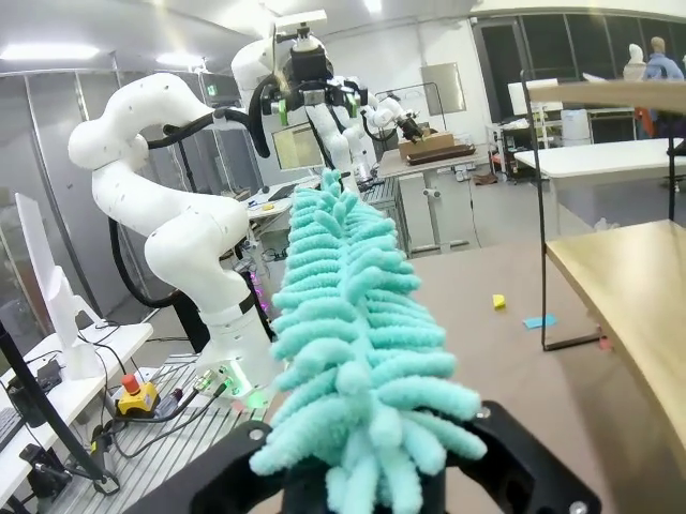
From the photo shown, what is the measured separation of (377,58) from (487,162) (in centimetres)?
220.5

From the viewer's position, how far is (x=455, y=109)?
5304mm

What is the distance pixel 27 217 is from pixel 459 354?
0.89 metres

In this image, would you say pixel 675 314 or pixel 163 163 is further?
pixel 163 163

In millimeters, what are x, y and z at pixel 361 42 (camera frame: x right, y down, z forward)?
(261, -3167, 4852)

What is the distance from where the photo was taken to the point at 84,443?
2.239 ft

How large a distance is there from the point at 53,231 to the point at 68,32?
1.69 metres

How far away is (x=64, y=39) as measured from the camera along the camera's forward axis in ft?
6.90

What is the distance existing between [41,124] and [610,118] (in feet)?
23.00

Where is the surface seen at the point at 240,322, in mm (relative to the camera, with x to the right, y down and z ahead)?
(-204, 115, 745)

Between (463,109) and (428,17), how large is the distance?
1501 millimetres

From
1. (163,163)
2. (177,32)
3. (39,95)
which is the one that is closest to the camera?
(39,95)

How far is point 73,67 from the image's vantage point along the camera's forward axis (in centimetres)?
262.9

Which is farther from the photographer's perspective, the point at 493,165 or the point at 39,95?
the point at 493,165

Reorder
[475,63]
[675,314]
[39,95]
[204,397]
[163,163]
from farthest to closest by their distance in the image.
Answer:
[475,63], [163,163], [39,95], [204,397], [675,314]

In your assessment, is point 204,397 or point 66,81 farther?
point 66,81

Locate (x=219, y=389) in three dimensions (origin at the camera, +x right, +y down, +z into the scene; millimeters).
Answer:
(-256, 256, 742)

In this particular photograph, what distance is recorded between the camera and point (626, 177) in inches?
49.18

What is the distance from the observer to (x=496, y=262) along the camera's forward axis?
76.2 cm

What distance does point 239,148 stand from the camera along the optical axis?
526.4 cm

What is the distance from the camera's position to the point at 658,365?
7.65 inches

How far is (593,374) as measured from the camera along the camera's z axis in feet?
1.33

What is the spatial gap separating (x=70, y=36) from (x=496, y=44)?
554.8cm
